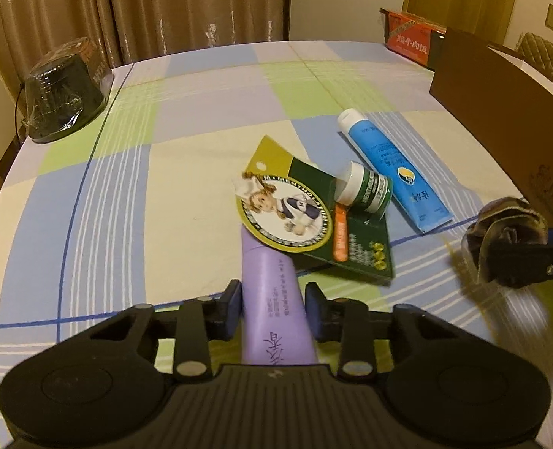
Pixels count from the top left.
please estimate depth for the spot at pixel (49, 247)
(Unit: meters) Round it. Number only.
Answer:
0.17
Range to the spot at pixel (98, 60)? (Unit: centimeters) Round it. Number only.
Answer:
30
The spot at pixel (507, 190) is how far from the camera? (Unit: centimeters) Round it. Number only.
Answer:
23
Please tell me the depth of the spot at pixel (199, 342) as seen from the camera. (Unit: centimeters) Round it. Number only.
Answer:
7
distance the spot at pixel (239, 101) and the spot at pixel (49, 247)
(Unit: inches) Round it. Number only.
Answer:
10
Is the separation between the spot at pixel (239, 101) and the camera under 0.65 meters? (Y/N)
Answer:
Y
